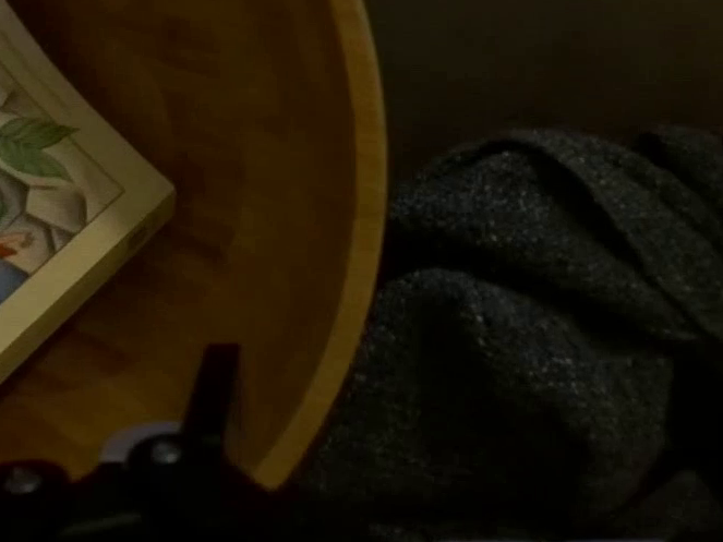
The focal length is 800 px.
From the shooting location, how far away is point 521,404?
9.71 inches

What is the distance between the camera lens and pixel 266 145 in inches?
9.74

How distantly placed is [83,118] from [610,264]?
0.177 meters

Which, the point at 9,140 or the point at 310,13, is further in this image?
the point at 9,140

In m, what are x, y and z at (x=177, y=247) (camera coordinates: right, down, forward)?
(-0.064, -0.008, 0.275)

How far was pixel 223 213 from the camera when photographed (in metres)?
0.265

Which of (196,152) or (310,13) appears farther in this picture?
(196,152)

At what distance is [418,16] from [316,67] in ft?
0.531

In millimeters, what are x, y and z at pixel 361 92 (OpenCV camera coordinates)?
(0, -41, 182)

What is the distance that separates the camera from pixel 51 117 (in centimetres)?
25.2

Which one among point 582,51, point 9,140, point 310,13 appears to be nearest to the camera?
point 310,13

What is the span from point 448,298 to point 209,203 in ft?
0.282

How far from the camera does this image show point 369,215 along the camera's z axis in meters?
0.189

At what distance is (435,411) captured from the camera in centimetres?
25.9

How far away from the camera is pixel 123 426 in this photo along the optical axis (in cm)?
25.6

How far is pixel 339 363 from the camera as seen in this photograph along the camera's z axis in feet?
0.650

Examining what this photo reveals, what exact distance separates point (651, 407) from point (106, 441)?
0.173m

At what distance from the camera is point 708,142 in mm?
324

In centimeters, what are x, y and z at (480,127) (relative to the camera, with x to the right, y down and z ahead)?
(5.1, -6.3, 35.4)

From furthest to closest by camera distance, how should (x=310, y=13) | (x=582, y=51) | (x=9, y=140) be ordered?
(x=582, y=51)
(x=9, y=140)
(x=310, y=13)

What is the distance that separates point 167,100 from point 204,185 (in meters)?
0.031

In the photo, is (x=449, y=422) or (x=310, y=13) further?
(x=449, y=422)

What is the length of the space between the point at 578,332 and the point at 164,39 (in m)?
0.161
